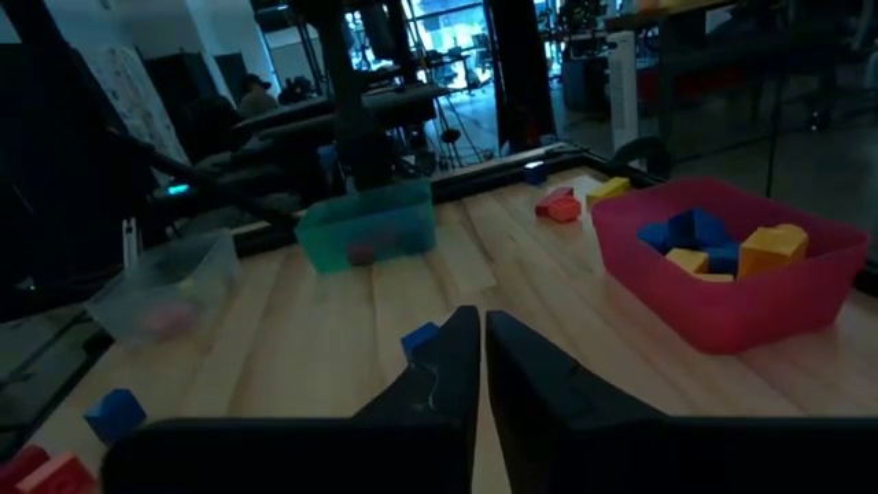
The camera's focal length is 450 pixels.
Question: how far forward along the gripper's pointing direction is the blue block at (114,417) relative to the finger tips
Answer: About 21 cm.

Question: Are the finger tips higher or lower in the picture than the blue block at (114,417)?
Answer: Higher.

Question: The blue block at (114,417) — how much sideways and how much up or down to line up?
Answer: Left 29 cm, down 21 cm.

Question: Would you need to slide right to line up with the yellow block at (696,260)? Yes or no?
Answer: Yes.

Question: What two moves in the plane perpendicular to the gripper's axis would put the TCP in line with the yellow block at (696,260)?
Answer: Right 20 cm, down 8 cm.

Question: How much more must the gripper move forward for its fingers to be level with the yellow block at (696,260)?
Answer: About 25 cm.

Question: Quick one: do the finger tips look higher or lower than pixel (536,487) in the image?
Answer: Higher.

